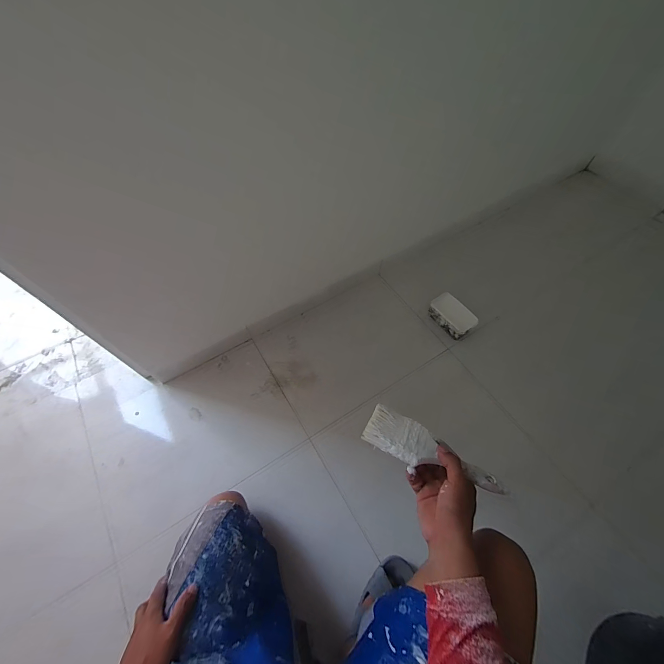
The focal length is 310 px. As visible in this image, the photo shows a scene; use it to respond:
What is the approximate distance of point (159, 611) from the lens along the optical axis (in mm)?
457

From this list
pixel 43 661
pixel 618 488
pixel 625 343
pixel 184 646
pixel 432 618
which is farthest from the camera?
pixel 625 343

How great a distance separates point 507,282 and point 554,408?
1.885 ft

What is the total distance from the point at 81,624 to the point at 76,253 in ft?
2.51

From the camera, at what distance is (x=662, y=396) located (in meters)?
0.75

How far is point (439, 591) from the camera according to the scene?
0.36 metres

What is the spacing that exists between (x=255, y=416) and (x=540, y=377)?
41.55 inches

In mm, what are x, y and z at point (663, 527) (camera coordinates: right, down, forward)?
(702, 413, 651)

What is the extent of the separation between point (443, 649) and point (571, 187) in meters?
1.71

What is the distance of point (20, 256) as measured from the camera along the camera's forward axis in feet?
1.69

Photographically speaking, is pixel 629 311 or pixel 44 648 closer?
pixel 44 648

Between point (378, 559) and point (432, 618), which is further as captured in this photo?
point (378, 559)

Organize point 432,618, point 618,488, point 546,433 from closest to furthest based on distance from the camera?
point 432,618 → point 618,488 → point 546,433

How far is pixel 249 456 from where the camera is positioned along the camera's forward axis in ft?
2.61

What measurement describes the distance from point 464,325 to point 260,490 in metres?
0.72

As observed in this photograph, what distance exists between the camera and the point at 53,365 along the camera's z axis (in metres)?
0.95

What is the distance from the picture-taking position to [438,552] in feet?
1.25

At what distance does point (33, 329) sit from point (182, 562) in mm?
973

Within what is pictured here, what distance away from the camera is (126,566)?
0.68 metres

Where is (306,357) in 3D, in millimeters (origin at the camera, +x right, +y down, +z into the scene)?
(-78, 76, 933)

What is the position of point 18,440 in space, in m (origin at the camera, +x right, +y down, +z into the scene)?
(-0.836, 0.289, 0.819)

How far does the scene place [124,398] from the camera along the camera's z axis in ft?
2.86

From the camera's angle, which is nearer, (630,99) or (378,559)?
(378,559)
